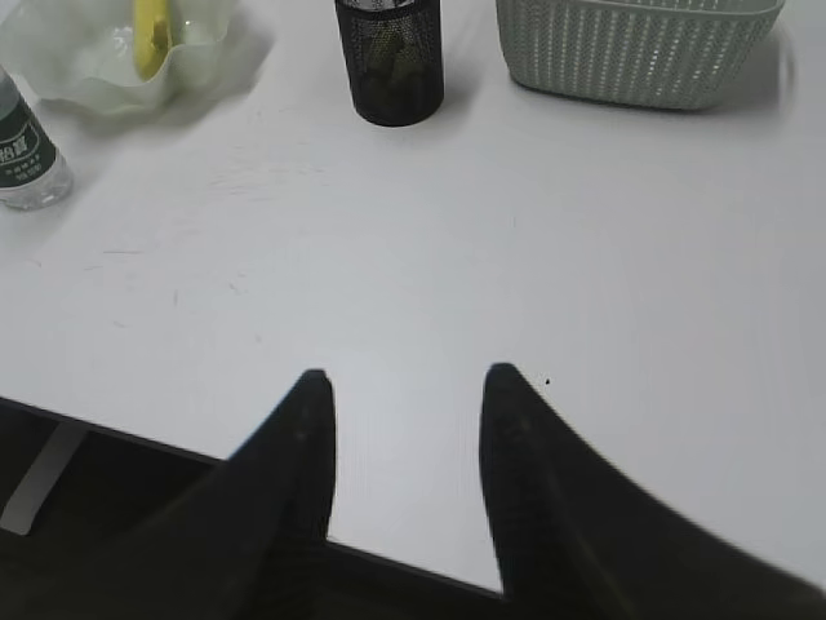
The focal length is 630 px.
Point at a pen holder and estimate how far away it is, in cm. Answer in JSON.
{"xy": [387, 58], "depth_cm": 46.0}
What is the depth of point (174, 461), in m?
0.357
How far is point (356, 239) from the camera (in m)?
0.434
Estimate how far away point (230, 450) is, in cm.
35.2
